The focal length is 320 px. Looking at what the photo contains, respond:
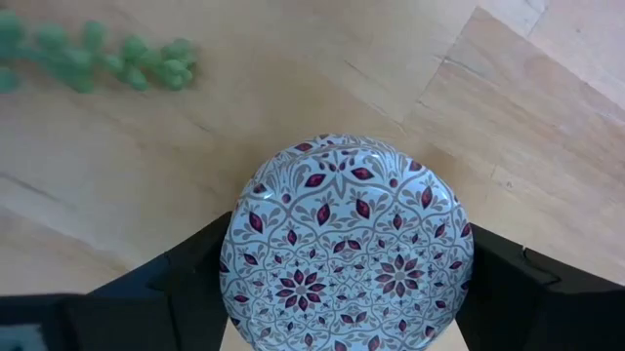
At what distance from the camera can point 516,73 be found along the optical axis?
0.103 meters

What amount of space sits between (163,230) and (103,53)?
6.0 cm

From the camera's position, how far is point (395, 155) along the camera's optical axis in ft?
0.221

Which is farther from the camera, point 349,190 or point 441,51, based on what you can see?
point 441,51

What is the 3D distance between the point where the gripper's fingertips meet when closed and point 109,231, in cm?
8.1

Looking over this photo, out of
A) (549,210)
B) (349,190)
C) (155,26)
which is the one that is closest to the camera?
(349,190)

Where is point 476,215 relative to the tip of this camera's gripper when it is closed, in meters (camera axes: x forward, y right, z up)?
(0.006, 0.050, 0.003)

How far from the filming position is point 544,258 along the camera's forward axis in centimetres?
7.0

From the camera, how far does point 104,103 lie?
10.0cm

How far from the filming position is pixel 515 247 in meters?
0.076

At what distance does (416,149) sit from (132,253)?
10.7 centimetres

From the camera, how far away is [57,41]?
9.1 centimetres

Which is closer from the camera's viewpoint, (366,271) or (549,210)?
(366,271)

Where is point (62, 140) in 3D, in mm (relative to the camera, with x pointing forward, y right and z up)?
(102, -81, 11)

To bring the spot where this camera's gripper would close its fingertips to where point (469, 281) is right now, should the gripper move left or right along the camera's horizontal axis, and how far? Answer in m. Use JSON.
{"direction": "right", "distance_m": 0.028}

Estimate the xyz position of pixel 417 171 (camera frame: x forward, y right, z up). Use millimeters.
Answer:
(67, 23, 1)

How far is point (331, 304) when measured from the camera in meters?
0.073

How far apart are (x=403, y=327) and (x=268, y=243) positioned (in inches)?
1.51

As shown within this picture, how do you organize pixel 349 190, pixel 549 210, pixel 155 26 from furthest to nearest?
pixel 549 210, pixel 155 26, pixel 349 190

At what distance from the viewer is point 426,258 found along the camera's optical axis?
7.1 cm

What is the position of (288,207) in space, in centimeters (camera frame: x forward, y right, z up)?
(6.7, -0.5, -0.7)

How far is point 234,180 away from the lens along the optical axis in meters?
0.108

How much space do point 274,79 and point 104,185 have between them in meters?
0.068

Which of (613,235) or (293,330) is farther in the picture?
(613,235)

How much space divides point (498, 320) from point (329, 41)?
0.285ft

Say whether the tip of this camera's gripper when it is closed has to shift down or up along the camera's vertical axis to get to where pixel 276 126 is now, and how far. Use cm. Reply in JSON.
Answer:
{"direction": "up", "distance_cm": 3.4}
